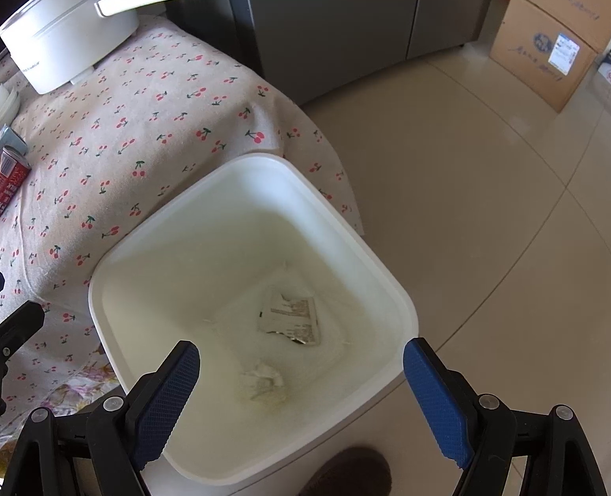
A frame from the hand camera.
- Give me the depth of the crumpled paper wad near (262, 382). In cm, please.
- About 37.2cm.
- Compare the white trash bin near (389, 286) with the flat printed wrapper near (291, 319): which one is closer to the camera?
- It looks like the white trash bin is nearer.
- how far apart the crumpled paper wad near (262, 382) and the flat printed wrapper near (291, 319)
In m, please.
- Estimated: 0.103m.
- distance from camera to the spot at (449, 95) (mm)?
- 595mm or so.
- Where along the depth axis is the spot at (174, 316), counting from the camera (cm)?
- 34.9cm.
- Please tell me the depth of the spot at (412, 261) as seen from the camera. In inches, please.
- Around 17.5in.
